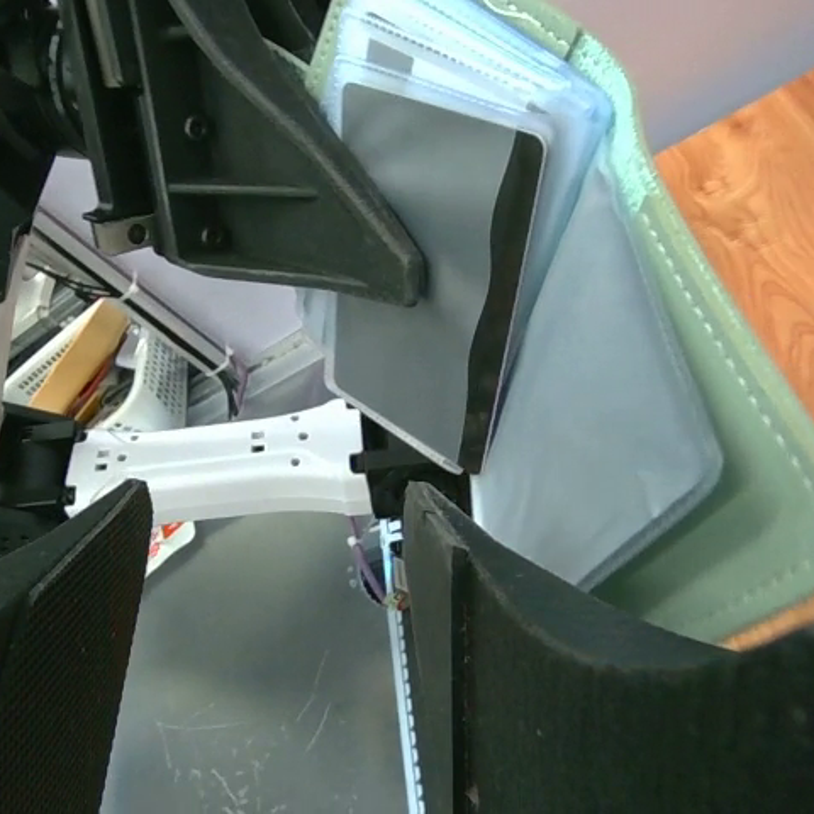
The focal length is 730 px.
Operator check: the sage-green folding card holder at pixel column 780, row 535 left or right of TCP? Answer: Right
